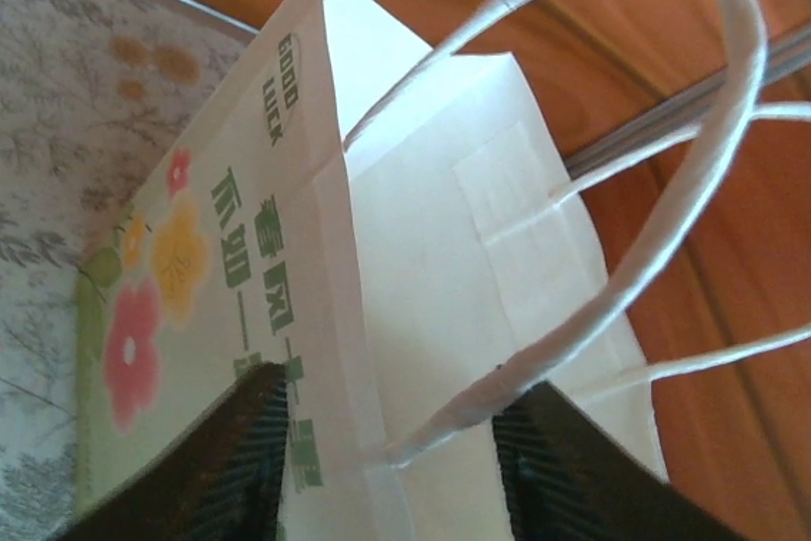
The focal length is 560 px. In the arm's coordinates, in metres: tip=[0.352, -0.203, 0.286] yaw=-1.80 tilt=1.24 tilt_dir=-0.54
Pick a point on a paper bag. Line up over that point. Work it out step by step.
Paper bag: pixel (271, 219)
Spot straight below the gripper: (391, 388)
Offset right in the picture ≈ 0.002 m
Offset up in the picture ≈ 0.067 m
Picture right, in the arm's axes = (cos(yaw), sin(yaw)) = (cos(-1.80), sin(-1.80)) = (-0.227, -0.974)
Picture up, in the arm's axes = (-sin(yaw), cos(yaw)) = (0.974, -0.227)
Move = offset right × picture right + offset up × picture up = 0.002 × (-0.227, -0.974) + 0.067 × (0.974, -0.227) = (0.065, -0.017) m
New position = tip + move = (0.352, -0.203) + (0.065, -0.017) = (0.417, -0.220) m
Distance to move = √(0.065² + (-0.017)²) = 0.067 m
Lined up to begin with (within 0.02 m)? 0.067 ≥ 0.02, so no
